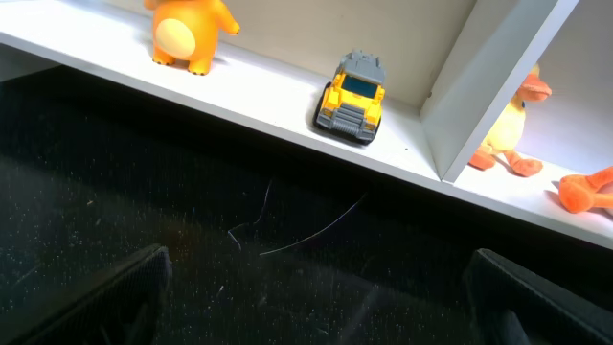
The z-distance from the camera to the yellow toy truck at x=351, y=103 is twenty-eight centimetres.
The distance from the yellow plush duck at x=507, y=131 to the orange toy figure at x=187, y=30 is thirty-six centimetres.
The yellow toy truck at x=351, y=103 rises seven centimetres from the shelf.
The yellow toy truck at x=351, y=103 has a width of five centimetres.
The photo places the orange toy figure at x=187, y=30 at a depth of thirty-one centimetres.
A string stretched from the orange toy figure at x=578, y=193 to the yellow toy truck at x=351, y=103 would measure twenty-six centimetres.
